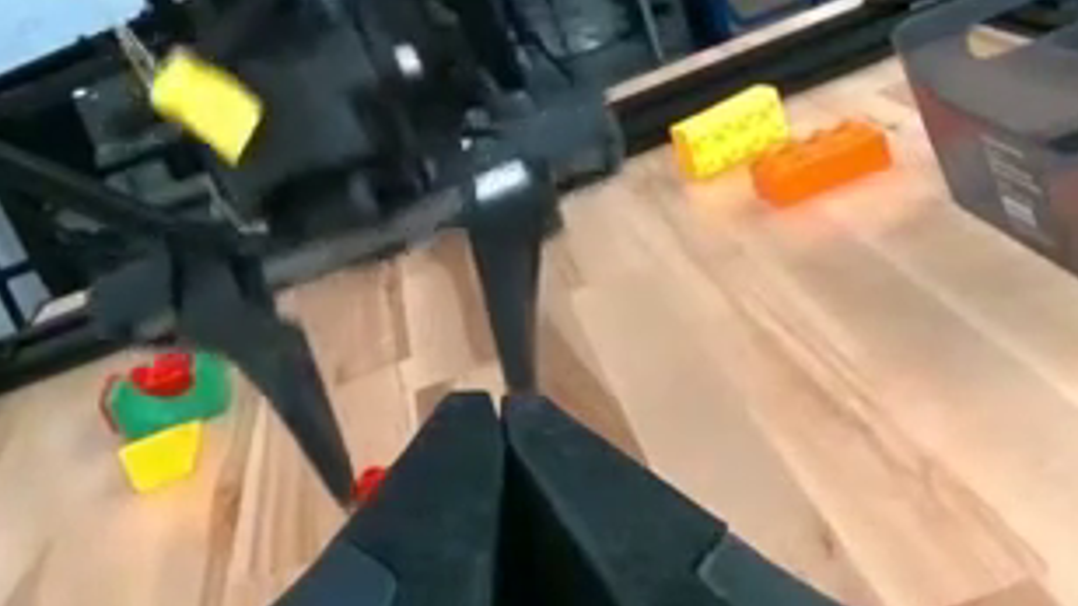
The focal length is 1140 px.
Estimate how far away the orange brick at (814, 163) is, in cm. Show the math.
Actual size ≈ 7.1 cm
Edges: (756, 187), (883, 137)
Apparent size = √((883 − 756)² + (187 − 137)²) = 136 px
Distance = focal length × actual size / apparent size = 1140 × 7.1 / 136 = 59.5 cm
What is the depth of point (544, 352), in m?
0.56
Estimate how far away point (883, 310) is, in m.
0.47
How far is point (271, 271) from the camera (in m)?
0.38
